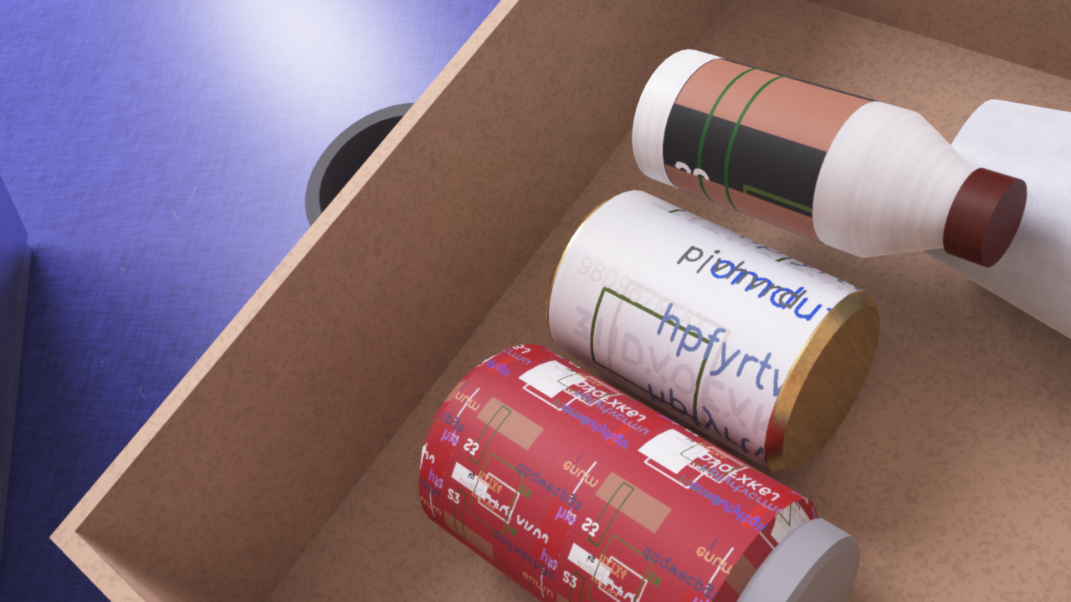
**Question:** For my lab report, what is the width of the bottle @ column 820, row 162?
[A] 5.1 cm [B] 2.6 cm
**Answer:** A

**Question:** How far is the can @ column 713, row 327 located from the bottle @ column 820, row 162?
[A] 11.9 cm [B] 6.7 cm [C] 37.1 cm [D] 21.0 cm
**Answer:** B

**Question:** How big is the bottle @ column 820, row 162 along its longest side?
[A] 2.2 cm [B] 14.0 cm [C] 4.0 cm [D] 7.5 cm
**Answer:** B

